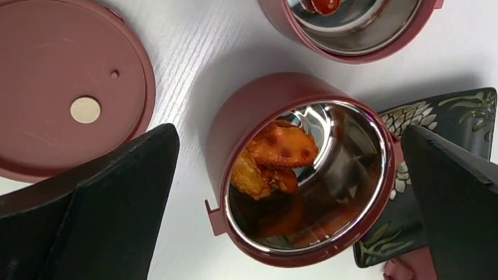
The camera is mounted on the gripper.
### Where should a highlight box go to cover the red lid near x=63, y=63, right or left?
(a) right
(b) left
b

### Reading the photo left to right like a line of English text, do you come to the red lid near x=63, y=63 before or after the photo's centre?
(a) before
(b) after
a

